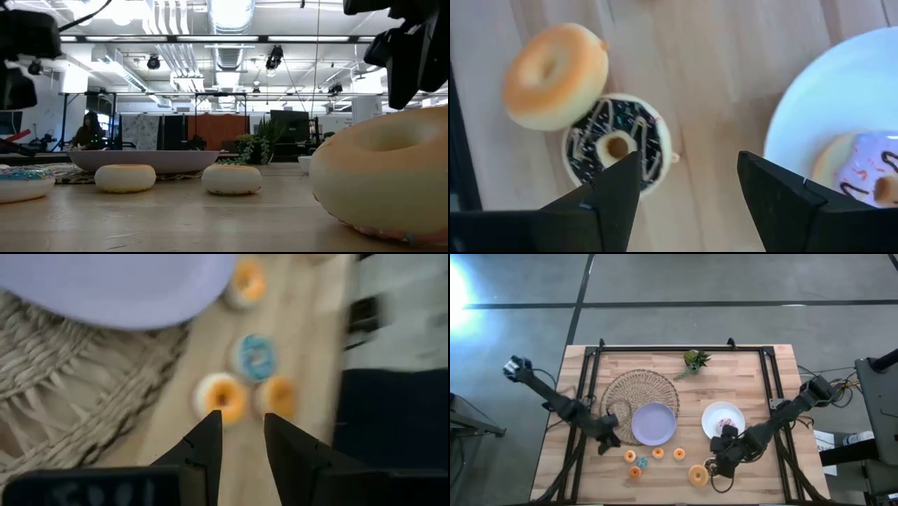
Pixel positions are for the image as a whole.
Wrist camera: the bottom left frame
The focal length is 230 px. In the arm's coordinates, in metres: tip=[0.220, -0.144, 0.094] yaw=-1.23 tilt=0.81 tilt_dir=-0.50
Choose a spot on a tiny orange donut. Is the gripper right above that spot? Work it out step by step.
Tiny orange donut: at (220, 396)
Where the gripper would land: (166, 420)
Gap right in the picture ≈ 0.044 m
Gap up in the picture ≈ 0.022 m
Picture right, in the arm's axes = (cos(yaw), sin(yaw)) = (cos(-1.23), sin(-1.23)) = (0.334, -0.942)
Picture up, in the arm's axes = (-sin(yaw), cos(yaw)) = (0.942, 0.334)
Move = gap right × picture right + gap up × picture up = 0.044 × (0.334, -0.942) + 0.022 × (0.942, 0.334) = (0.035, -0.034) m
Target = tip + move = (0.220, -0.144) + (0.035, -0.034) = (0.255, -0.178) m
Distance to move = √(0.035² + (-0.034)²) = 0.049 m
Lined up (within 0.02 m)? 0.049 ≥ 0.02, so no
